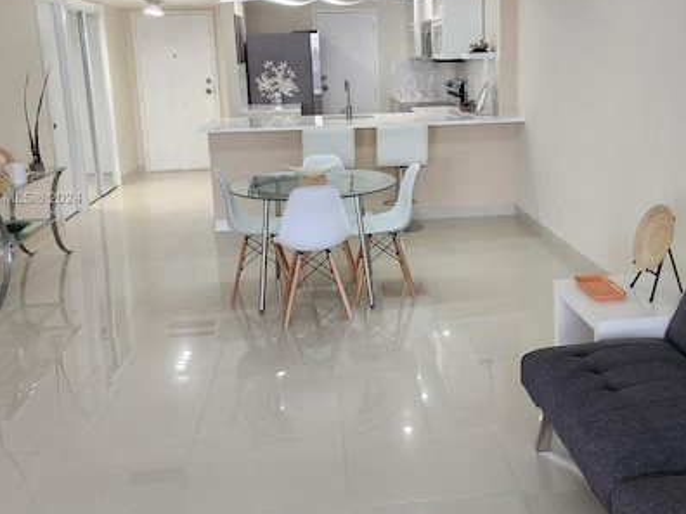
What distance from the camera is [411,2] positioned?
325 inches

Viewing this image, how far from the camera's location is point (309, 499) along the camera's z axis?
241 centimetres

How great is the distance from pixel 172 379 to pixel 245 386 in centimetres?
37

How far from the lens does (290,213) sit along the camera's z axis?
374cm

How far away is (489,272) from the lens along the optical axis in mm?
4593

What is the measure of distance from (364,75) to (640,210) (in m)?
5.57

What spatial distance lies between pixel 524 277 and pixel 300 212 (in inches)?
63.7

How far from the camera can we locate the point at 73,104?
266 inches

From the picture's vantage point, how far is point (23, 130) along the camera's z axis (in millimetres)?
5583

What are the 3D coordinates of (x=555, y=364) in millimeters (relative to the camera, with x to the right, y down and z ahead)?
(720, 363, 2323)

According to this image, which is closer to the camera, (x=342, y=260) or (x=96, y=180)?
(x=342, y=260)

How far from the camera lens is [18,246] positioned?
5.64 m

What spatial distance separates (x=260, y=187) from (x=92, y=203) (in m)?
3.88

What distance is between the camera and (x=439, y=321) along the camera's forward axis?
3.83m

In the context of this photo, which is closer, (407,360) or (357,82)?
(407,360)

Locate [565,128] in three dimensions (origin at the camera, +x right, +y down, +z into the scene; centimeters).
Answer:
(159, -91, 475)

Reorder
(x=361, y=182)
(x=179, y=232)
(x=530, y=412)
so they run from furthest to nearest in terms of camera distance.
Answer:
(x=179, y=232) > (x=361, y=182) > (x=530, y=412)

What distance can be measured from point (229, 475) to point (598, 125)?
118 inches

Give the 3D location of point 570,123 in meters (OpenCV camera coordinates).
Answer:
(1.59, -0.93, 4.64)

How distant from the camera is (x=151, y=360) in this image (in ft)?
11.7

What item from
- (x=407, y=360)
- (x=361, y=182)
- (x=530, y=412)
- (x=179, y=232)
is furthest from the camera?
(x=179, y=232)

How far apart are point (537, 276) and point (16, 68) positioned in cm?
422

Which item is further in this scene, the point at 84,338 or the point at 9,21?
the point at 9,21
